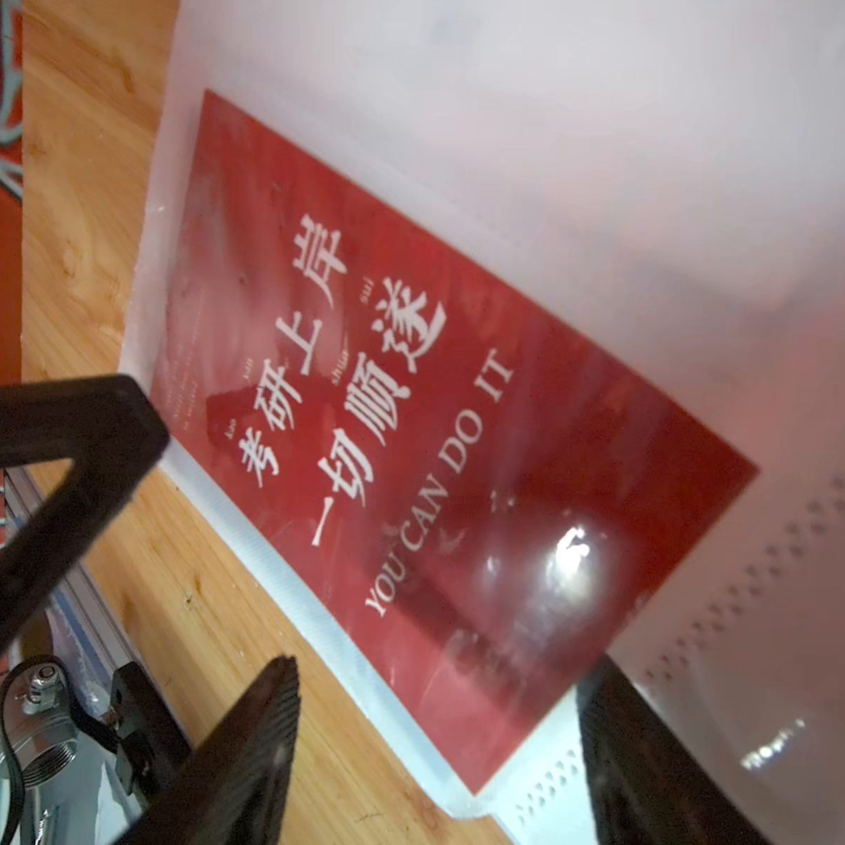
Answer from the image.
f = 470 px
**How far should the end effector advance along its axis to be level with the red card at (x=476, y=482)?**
28 mm

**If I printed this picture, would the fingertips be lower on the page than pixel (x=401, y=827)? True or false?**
false

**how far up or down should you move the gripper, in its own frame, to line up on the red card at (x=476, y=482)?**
26 mm up

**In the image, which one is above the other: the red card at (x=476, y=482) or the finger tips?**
the red card at (x=476, y=482)

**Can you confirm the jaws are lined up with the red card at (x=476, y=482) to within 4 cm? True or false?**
true

